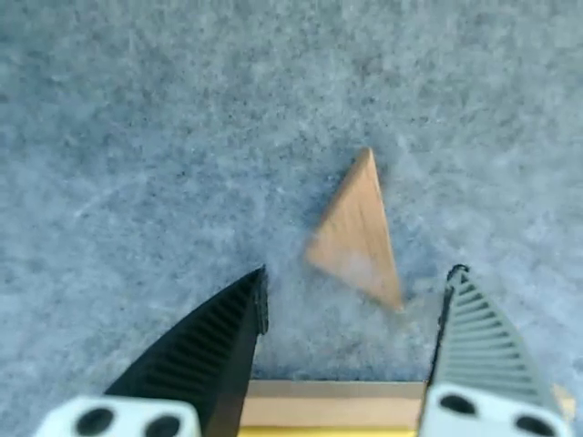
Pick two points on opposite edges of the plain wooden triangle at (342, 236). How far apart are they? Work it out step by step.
Actual size ≈ 2.3 cm
Opposite edges: (307, 244), (387, 228)
Size in pixels = √((387 − 307)² + (244 − 228)²) = 82 px
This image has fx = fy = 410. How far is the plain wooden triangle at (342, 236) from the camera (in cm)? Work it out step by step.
Distance from the camera = focal length × actual size ÷ size in pixels = 410 × 2.3 ÷ 82 = 11.5 cm
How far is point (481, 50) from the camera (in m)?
0.108
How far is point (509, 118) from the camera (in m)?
0.113
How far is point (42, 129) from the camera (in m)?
0.107
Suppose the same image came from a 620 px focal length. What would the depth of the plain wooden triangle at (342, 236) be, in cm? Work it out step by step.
Distance from the camera = focal length × actual size ÷ size in pixels = 620 × 2.3 ÷ 82 = 17.4 cm
